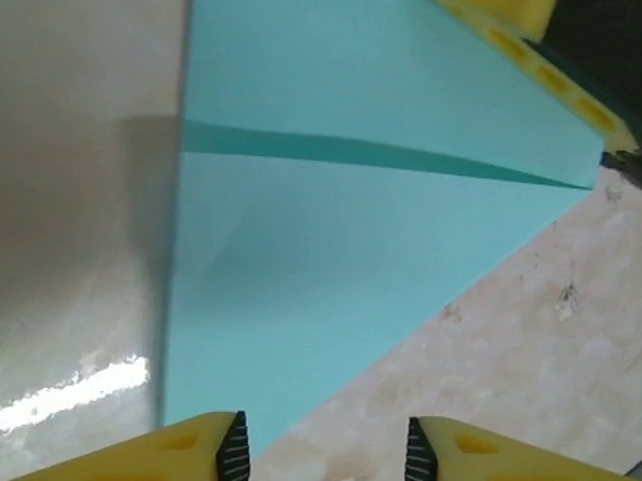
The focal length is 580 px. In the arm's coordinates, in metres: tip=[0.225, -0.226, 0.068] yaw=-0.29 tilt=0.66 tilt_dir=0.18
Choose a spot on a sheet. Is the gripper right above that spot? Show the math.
Sheet: at (334, 34)
Spot straight below the gripper: (194, 338)
Error right in the image ≈ 0.037 m
Error up in the image ≈ 0.073 m
Image right, in the arm's axes = (cos(yaw), sin(yaw)) = (cos(-0.29), sin(-0.29)) = (0.958, -0.286)
Image up, in the arm's axes = (-sin(yaw), cos(yaw)) = (0.286, 0.958)
Move = error right × image right + error up × image up = 0.037 × (0.958, -0.286) + 0.073 × (0.286, 0.958) = (0.056, 0.059) m
Goal = tip + move = (0.225, -0.226) + (0.056, 0.059) = (0.281, -0.167) m
Length of the move = √(0.056² + 0.059²) = 0.081 m
Lined up (within 0.02 m)? 0.081 ≥ 0.02, so no
